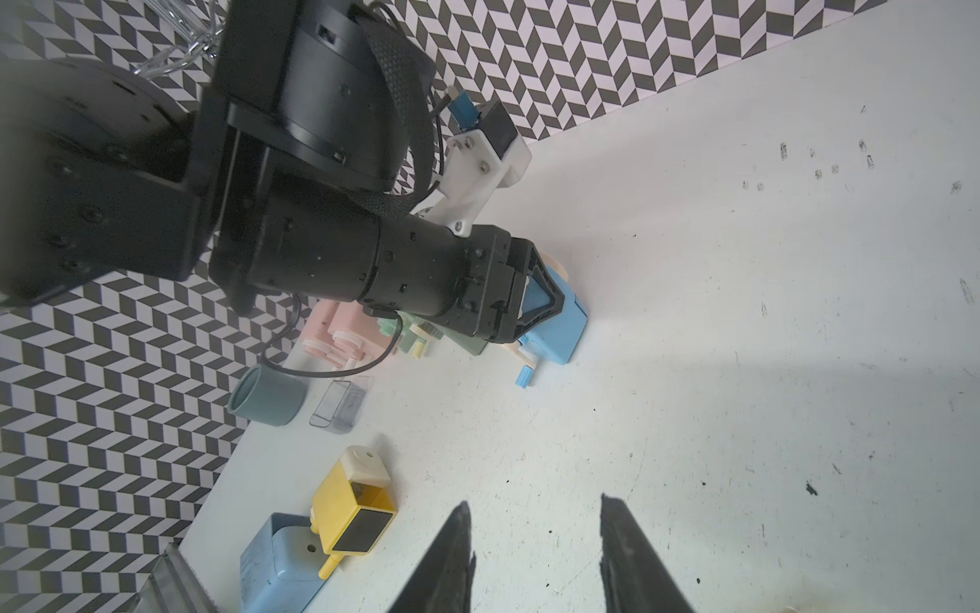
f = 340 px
<question>Determine the axial distance between the fingertips and the yellow pencil sharpener @ (353,508). Reply in plain English.</question>
<answer>The yellow pencil sharpener @ (353,508) lies ahead of the gripper tips, along the gripper axis, by 0.132 m.</answer>
<question>what sideways move puts the gripper in line with the yellow pencil sharpener @ (353,508)? Reply in plain English.</question>
<answer>Centering the tool tip on the yellow pencil sharpener @ (353,508) calls for a sideways translation of 0.135 m to the left.</answer>
